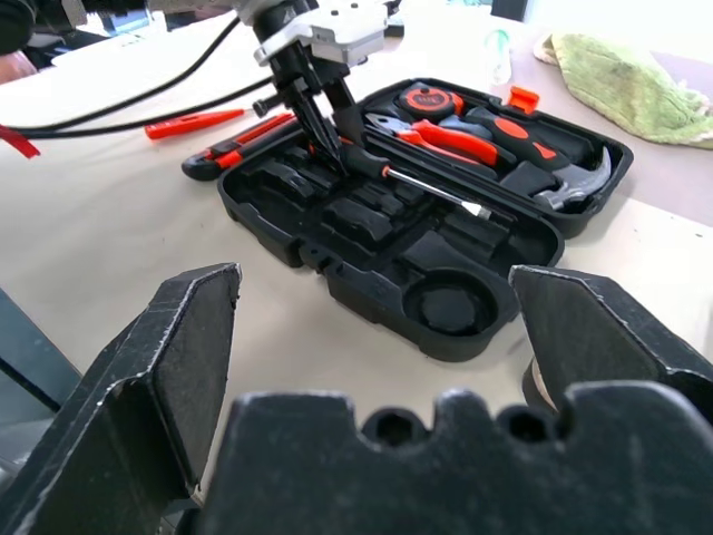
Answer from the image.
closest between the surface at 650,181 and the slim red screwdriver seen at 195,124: The surface at 650,181.
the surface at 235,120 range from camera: 47.5 cm.
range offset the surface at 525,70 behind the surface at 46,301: 26.3 cm.
